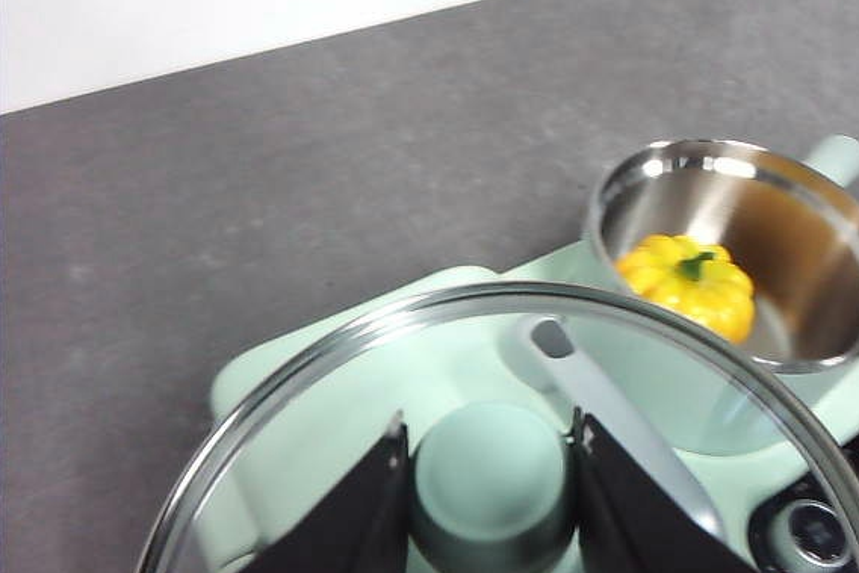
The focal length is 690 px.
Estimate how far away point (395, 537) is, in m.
0.10
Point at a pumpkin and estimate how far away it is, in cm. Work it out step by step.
Pixel: (690, 283)
Endpoints: (635, 248), (755, 309)
Size in pixels = sqrt((755 - 635)**2 + (309 - 248)**2) = 135 px
Physical size ~ 7.4 cm
Depth = focal length * physical size / size in pixels = 690 * 7.4 / 135 = 37.8 cm
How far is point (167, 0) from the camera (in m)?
0.57
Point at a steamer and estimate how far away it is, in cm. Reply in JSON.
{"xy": [815, 239], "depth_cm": 39.8}
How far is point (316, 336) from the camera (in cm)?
35.1
